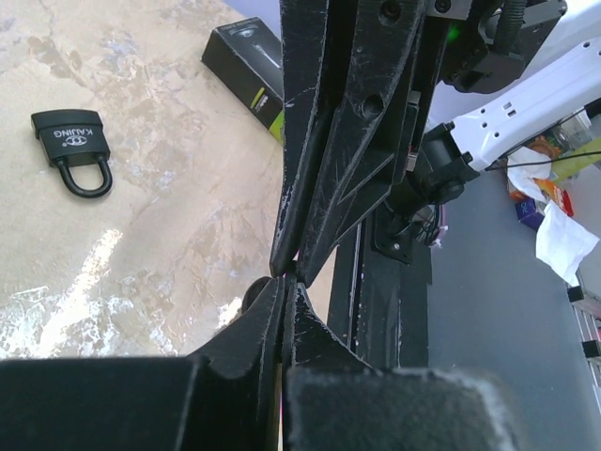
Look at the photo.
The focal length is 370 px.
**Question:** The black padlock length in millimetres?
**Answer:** 87

